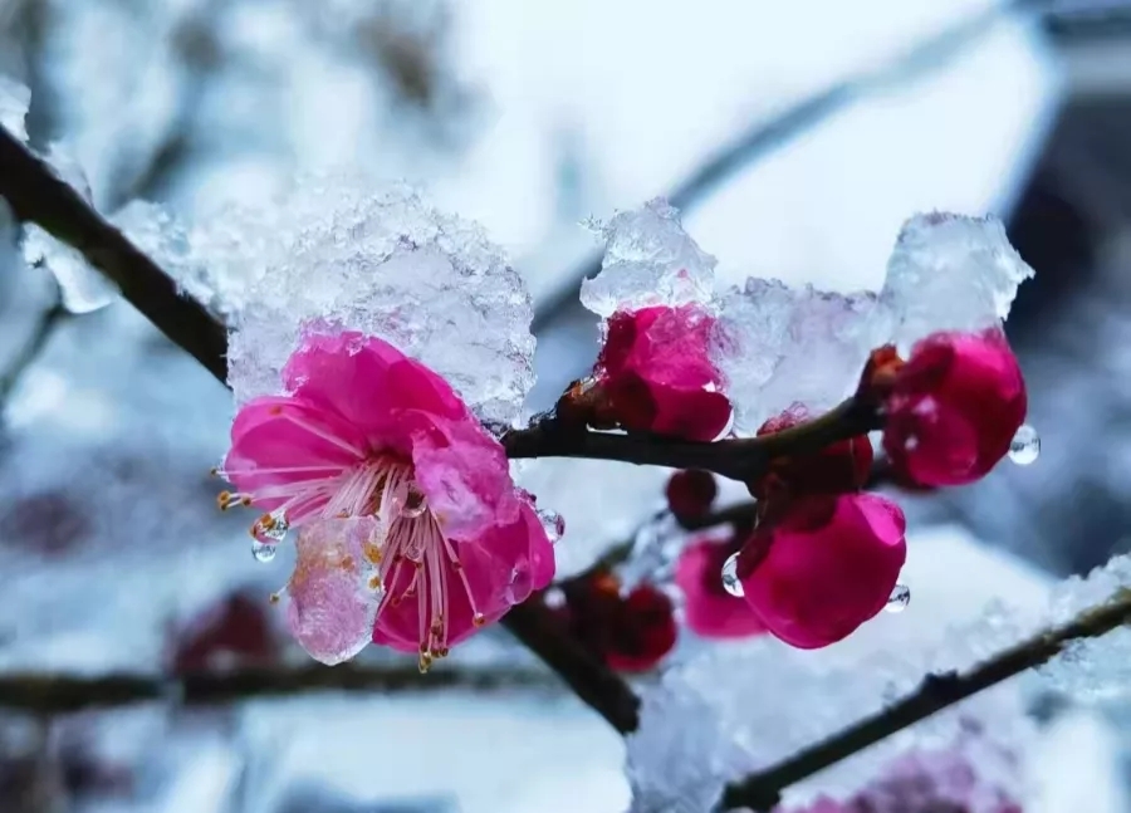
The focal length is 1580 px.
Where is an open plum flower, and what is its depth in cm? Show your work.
Pixel: (385, 503)
Endpoints: (284, 367), (475, 628)
Size in pixels = √((475 − 284)² + (628 − 367)²) = 323 px
Actual size ≈ 2.2 cm
Distance from the camera = focal length × actual size ÷ size in pixels = 1580 × 2.2 ÷ 323 = 10.8 cm
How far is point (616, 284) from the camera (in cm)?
11.0
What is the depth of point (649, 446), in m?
0.11
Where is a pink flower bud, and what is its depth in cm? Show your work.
Pixel: (823, 567)
Endpoints: (757, 613), (901, 512)
Size in pixels = √((901 − 757)² + (613 − 512)²) = 176 px
Actual size ≈ 1.2 cm
Distance from the camera = focal length × actual size ÷ size in pixels = 1580 × 1.2 ÷ 176 = 10.8 cm
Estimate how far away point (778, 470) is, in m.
0.10
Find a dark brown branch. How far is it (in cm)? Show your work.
Pixel: (688, 451)
Endpoints: (507, 451), (880, 425)
Size in pixels = √((880 − 507)² + (451 − 425)²) = 374 px
Actual size ≈ 2.5 cm
Distance from the camera = focal length × actual size ÷ size in pixels = 1580 × 2.5 ÷ 374 = 10.6 cm
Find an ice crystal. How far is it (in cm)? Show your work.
Pixel: (387, 294)
Endpoints: (224, 259), (528, 324)
Size in pixels = √((528 − 224)² + (324 − 259)²) = 311 px
Actual size ≈ 2.2 cm
Distance from the camera = focal length × actual size ÷ size in pixels = 1580 × 2.2 ÷ 311 = 11.2 cm
